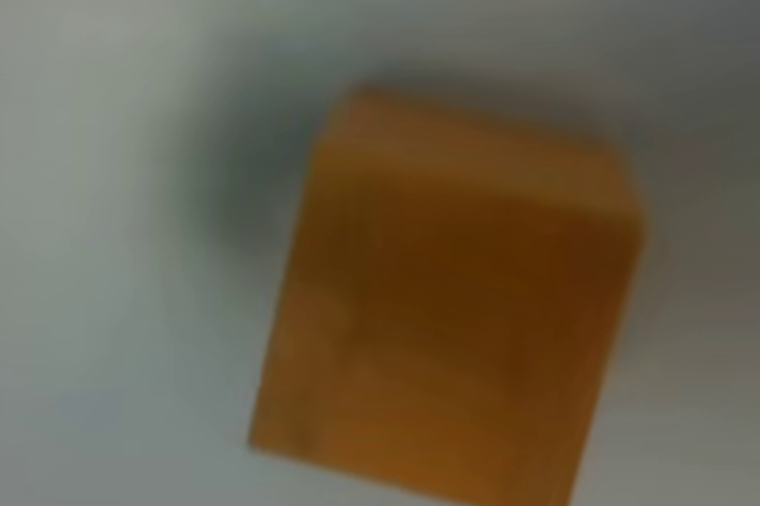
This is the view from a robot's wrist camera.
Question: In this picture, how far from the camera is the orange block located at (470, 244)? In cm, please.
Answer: 14.9 cm

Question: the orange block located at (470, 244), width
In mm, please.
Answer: 37 mm

